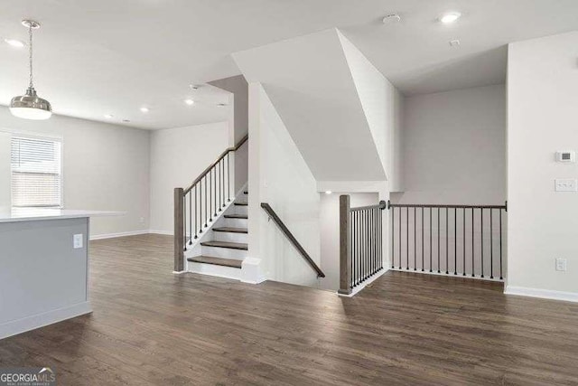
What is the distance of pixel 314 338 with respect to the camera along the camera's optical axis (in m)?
2.83

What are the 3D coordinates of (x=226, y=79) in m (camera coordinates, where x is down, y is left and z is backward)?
(-1.70, 0.94, -5.30)

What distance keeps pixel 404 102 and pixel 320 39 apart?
2950mm

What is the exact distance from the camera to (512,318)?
3256 mm

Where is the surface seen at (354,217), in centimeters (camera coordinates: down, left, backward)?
(30, -81, -440)

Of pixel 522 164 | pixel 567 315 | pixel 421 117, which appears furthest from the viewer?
pixel 421 117

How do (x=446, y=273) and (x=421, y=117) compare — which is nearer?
(x=446, y=273)

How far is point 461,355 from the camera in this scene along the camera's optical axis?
2521mm

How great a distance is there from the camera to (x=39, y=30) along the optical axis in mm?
3635

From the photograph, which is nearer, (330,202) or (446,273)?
(446,273)

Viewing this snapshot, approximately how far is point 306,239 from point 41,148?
235 inches

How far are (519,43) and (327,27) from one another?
216 cm

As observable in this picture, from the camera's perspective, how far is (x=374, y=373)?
2.29 m

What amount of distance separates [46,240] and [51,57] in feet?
8.50

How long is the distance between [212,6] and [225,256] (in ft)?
10.7

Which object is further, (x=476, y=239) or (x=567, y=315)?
(x=476, y=239)

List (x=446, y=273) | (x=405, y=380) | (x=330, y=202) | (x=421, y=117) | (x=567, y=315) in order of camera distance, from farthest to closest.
1. (x=330, y=202)
2. (x=421, y=117)
3. (x=446, y=273)
4. (x=567, y=315)
5. (x=405, y=380)

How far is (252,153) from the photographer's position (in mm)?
4570

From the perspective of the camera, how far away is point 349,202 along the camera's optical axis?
3941 mm

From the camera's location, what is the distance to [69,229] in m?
3.32

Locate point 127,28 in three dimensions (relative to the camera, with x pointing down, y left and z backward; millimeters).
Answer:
(-1664, 1632, -3604)

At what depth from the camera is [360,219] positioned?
15.3 feet

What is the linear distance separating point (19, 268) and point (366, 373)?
9.39 feet
